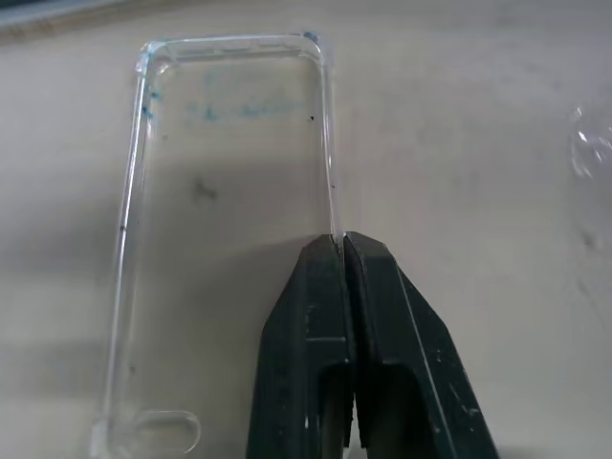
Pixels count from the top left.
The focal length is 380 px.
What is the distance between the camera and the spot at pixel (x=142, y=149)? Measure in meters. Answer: 0.113
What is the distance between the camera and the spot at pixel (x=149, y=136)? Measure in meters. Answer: 0.114
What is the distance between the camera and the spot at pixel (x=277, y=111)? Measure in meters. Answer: 0.115
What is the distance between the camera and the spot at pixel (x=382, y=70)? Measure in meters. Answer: 0.117
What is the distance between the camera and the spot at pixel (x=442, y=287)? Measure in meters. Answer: 0.099
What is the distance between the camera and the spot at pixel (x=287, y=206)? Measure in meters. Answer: 0.107
